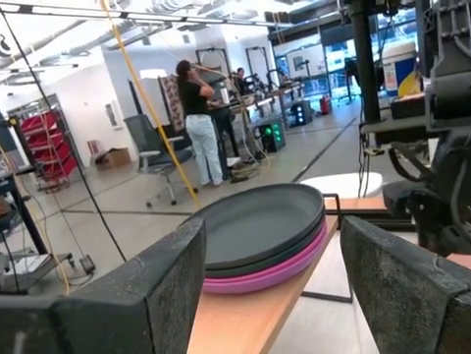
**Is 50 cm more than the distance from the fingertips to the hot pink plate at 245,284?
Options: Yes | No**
Yes

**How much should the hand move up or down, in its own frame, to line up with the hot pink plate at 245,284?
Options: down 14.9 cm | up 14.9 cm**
down 14.9 cm

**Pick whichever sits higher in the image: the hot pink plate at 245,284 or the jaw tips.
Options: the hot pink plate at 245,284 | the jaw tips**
the jaw tips

